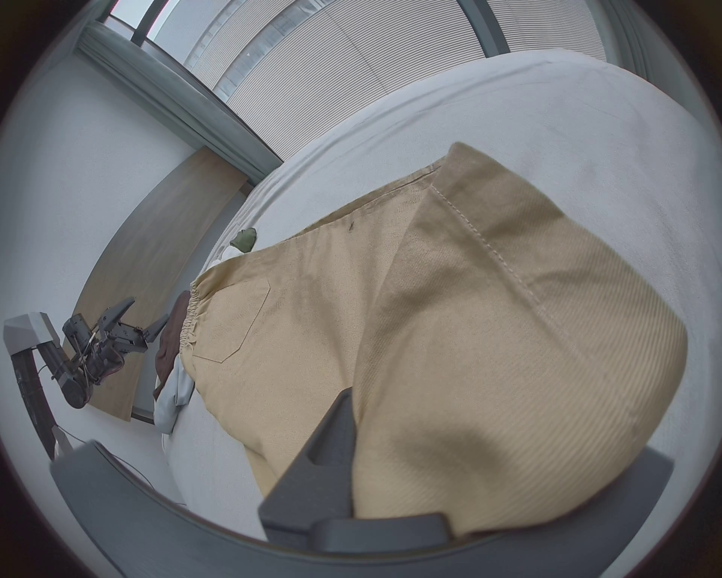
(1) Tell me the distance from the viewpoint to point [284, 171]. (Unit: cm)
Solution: 73.4
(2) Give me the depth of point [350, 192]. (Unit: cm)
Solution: 25.2
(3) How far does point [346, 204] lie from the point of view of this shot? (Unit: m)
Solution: 0.241
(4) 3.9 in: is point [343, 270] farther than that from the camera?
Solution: yes
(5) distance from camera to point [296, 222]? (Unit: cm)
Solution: 31.5
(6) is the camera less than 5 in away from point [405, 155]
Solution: no
